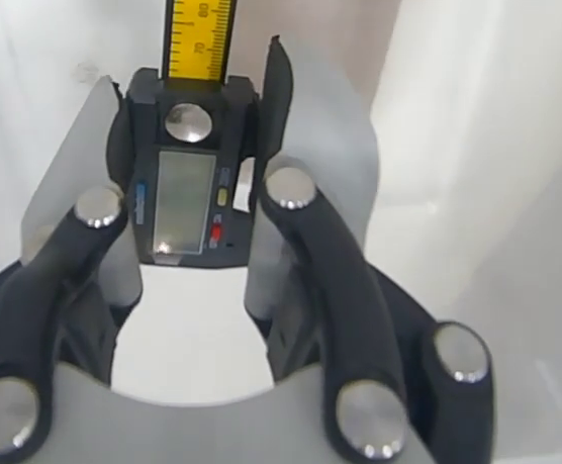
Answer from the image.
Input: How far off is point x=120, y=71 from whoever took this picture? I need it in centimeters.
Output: around 15 cm
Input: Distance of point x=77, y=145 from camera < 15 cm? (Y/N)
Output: Y
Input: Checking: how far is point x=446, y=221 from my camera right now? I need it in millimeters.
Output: around 229 mm
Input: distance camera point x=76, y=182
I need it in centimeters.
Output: around 9 cm
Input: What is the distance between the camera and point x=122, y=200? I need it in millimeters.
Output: around 86 mm
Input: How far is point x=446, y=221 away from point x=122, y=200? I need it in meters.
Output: around 0.17 m
